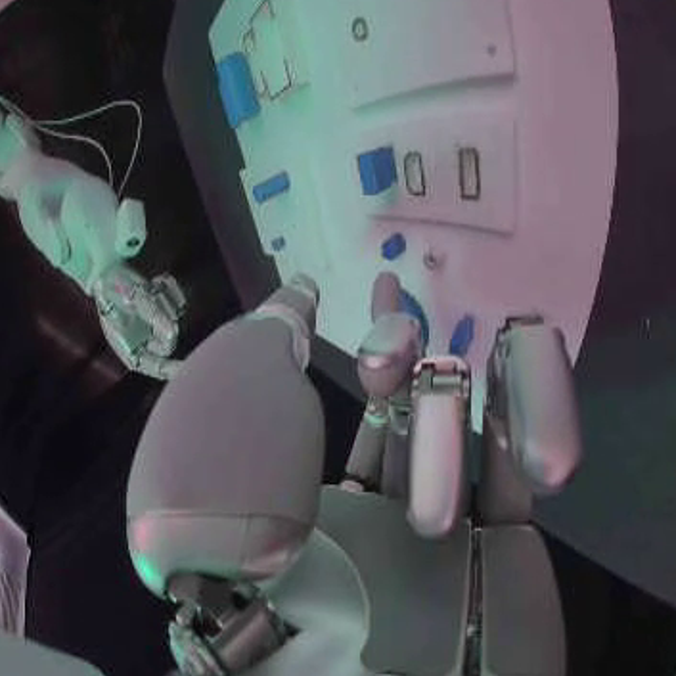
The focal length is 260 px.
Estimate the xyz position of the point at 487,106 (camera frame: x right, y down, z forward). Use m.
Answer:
(0.078, -0.096, 0.102)

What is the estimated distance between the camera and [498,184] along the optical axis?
114 millimetres

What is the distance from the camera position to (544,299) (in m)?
0.13

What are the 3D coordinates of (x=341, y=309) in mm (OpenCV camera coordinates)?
(4, -27, 302)

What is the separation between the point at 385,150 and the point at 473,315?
110 mm

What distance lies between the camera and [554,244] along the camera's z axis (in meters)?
0.11

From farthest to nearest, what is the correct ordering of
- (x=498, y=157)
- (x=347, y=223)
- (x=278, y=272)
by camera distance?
(x=278, y=272), (x=347, y=223), (x=498, y=157)

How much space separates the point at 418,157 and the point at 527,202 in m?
0.07

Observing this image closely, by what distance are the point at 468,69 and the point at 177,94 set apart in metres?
0.56

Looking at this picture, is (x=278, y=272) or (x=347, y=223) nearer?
(x=347, y=223)

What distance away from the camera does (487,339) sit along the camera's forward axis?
17.4cm

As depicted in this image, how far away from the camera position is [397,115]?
140 millimetres

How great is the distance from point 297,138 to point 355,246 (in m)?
0.10

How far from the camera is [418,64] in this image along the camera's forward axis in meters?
0.11

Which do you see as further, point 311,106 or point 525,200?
point 311,106

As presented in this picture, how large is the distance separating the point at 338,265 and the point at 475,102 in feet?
0.59

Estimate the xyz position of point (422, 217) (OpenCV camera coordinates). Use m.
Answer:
(0.056, -0.064, 0.161)

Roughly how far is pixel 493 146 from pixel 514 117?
17 millimetres

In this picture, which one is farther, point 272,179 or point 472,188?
point 272,179

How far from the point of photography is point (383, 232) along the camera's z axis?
0.658 ft

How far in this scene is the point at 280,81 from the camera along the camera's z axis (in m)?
0.17

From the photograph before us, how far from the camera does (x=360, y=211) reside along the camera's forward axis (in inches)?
8.05

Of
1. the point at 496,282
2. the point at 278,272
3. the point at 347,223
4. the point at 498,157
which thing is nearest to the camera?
the point at 498,157
